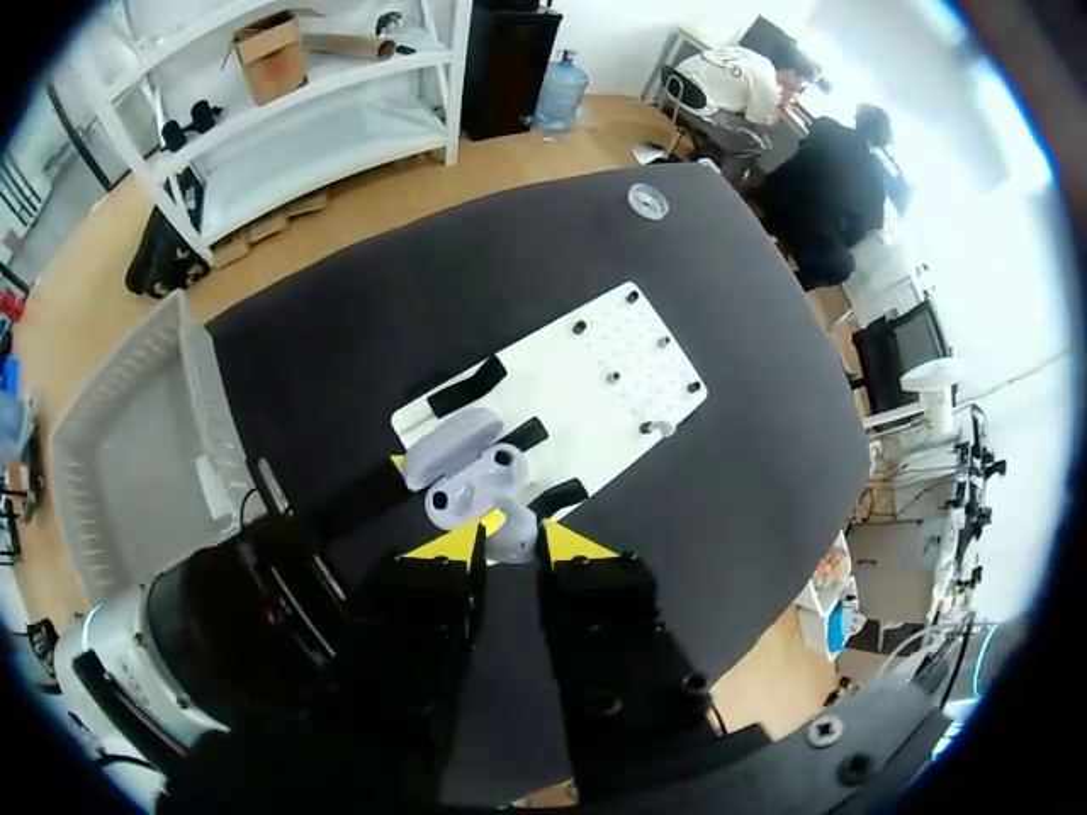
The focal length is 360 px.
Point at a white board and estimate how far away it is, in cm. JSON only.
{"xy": [556, 382], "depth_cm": 33.6}
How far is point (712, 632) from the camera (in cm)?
30.8
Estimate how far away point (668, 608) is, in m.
0.307
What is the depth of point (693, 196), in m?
0.473
